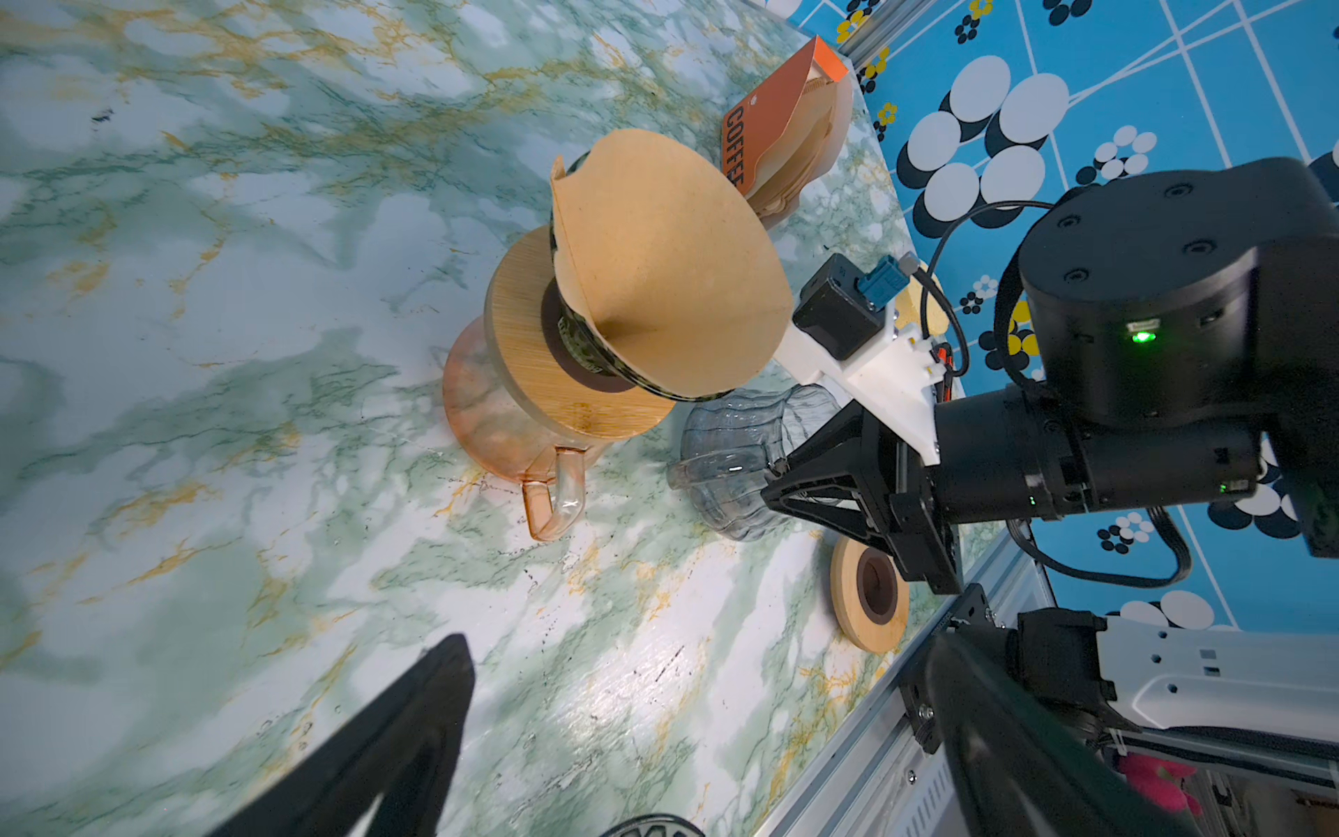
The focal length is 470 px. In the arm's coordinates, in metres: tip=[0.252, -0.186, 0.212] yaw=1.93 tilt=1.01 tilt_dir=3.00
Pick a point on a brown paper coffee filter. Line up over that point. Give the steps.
Brown paper coffee filter: pixel (667, 266)
Where the gripper would land: (456, 616)
Offset right in the picture ≈ 0.034 m
Offset up in the picture ≈ 0.139 m
Picture right, in the arm's axes = (cos(yaw), sin(yaw)) = (cos(1.93), sin(1.93)) = (-0.352, 0.936)
Picture up, in the arm's axes = (-sin(yaw), cos(yaw)) = (-0.936, -0.352)
Move = offset right × picture right + offset up × picture up = 0.034 × (-0.352, 0.936) + 0.139 × (-0.936, -0.352) = (-0.142, -0.017) m
Target = tip + move = (0.252, -0.186) + (-0.142, -0.017) = (0.110, -0.203) m
Distance to move = √((-0.142)² + (-0.017)²) = 0.143 m
Lined up before moving (within 0.02 m)? 0.143 ≥ 0.02, so no
